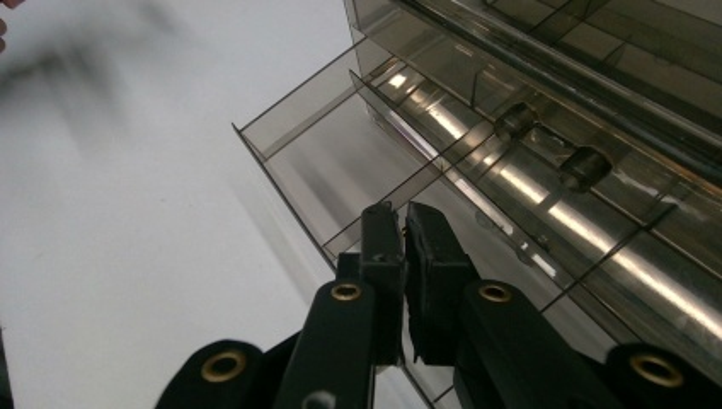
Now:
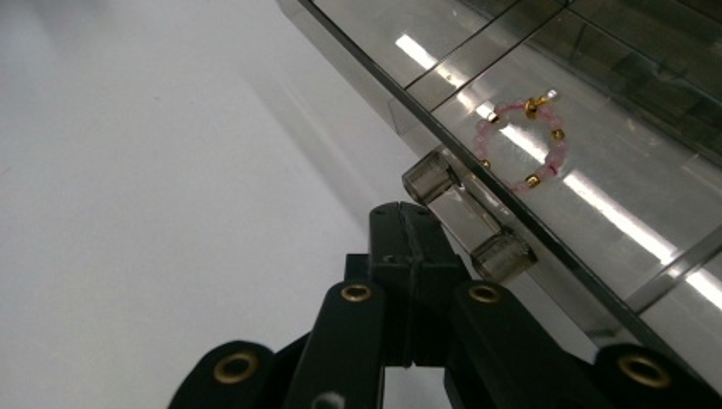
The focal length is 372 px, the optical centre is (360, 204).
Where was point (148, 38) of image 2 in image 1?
[157, 146]
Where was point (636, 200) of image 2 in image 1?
hidden
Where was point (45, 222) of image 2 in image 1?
[71, 300]
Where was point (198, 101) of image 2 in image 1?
[195, 204]
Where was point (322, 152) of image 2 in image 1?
[287, 253]
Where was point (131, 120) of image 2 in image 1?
[142, 217]
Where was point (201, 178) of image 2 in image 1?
[196, 269]
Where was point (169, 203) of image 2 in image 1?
[170, 289]
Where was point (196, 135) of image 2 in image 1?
[193, 233]
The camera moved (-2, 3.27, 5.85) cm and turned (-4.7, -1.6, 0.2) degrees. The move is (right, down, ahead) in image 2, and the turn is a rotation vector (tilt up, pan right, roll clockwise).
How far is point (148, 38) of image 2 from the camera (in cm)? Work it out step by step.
In image 1: (157, 146)
Lens distortion: small
Corrected for the turn = (157, 146) rotated by (4.7, 1.6, -0.2) degrees = (167, 116)
Parallax in y = 116 - 38 = 78 px
Pixels from centre = 116 - 204 = -88 px
Depth = (focal length * move down - pixels from centre * move ahead) / parallax = (372 * 3.27 - (-88) * 5.85) / 78 = (1216.44 - (-514.8)) / 78 = 1731.24 / 78 = 22.2 cm
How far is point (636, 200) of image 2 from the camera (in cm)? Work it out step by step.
In image 1: hidden, so can't triangulate
Depth ≈ 12.1 cm
